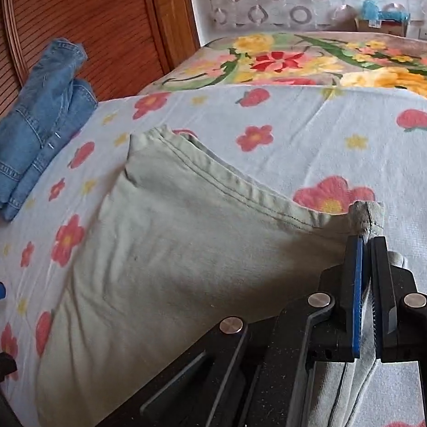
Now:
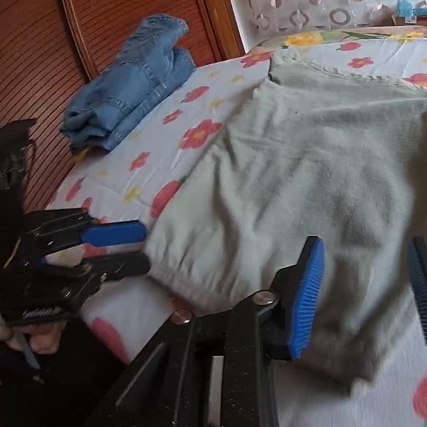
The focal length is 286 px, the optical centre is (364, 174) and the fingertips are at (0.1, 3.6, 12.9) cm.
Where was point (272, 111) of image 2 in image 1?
[111, 252]
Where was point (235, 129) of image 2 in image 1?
[78, 274]
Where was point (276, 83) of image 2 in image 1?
[132, 184]
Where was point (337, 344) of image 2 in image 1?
out of view
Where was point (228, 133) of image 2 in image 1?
[76, 277]
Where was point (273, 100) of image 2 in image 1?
[117, 228]
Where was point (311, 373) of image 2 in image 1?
out of view
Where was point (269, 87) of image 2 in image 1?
[123, 191]
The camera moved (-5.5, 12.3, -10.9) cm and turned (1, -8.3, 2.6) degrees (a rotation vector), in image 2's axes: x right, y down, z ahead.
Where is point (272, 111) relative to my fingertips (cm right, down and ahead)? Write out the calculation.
Same point in image 1: (111, 252)
Lens distortion: too large to triangulate
Depth by eye ≈ 28.0 cm
Right of the camera ≈ -9.6 cm
Down from the camera ≈ -6.5 cm
From the fingertips = (right, down, depth) - fingertips = (-9.6, -6.5, 28.0) - (0.1, 3.6, 12.9) = (-9.7, -10.1, 15.1) cm
Between the fingers? no
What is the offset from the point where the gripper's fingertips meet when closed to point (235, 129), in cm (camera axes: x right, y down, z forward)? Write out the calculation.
Same point in image 1: (78, 274)
Lens distortion: too large to triangulate
Depth by eye ≈ 25.8 cm
Right of the camera ≈ -12.6 cm
Down from the camera ≈ -4.4 cm
From the fingertips = (right, down, depth) - fingertips = (-12.6, -4.4, 25.8) - (0.1, 3.6, 12.9) = (-12.7, -8.0, 12.9) cm
Between the fingers? no
